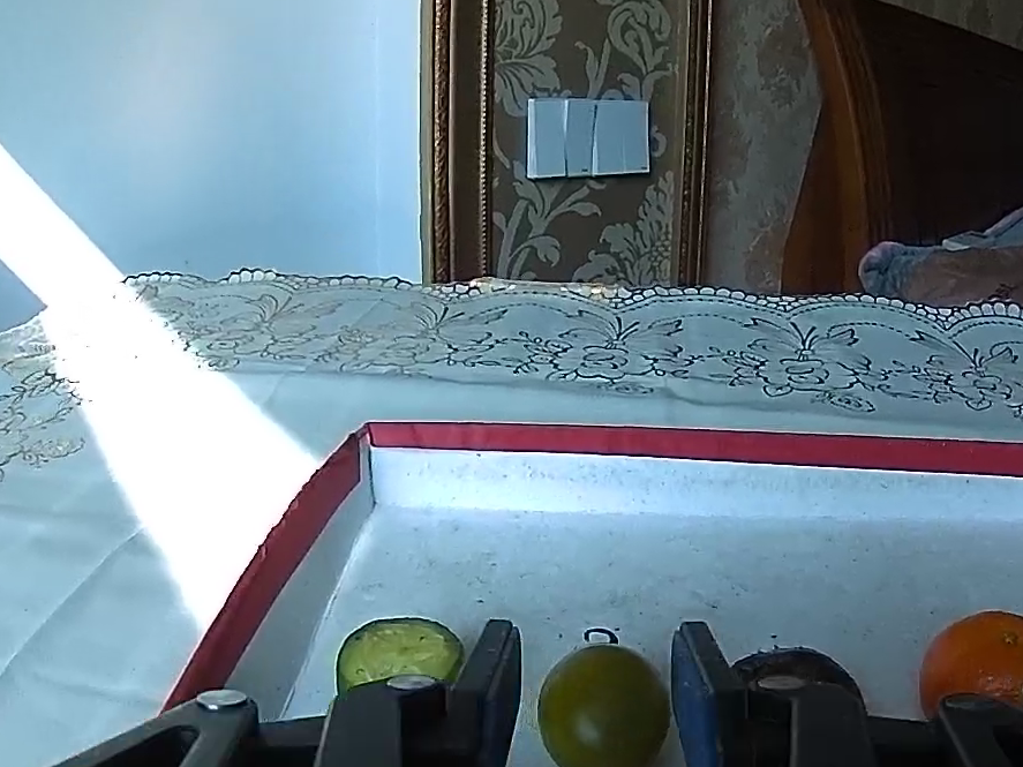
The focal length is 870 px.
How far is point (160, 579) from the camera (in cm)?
27.6
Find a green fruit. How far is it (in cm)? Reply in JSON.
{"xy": [602, 711], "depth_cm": 19.4}
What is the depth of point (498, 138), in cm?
87.8
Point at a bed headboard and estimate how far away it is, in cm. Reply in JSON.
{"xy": [941, 127], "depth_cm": 132.3}
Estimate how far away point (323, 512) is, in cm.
28.2
